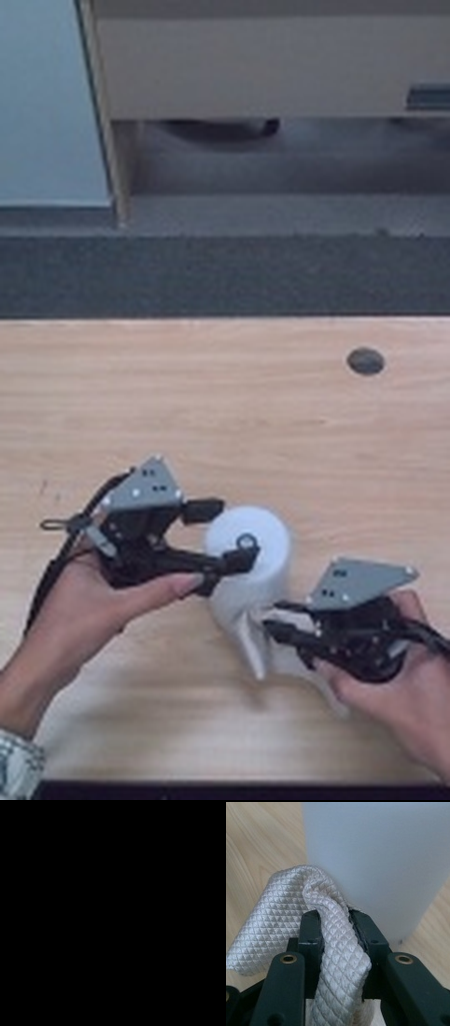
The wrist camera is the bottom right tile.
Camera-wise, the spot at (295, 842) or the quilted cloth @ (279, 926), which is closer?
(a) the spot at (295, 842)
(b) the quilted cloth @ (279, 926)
b
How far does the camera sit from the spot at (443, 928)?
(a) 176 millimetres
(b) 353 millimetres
a
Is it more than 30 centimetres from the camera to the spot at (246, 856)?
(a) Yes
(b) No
b
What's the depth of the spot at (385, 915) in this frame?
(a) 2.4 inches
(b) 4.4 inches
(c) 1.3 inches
b
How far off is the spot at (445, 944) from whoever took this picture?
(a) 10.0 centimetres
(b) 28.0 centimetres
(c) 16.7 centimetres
c
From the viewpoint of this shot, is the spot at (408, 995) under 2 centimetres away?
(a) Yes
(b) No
b
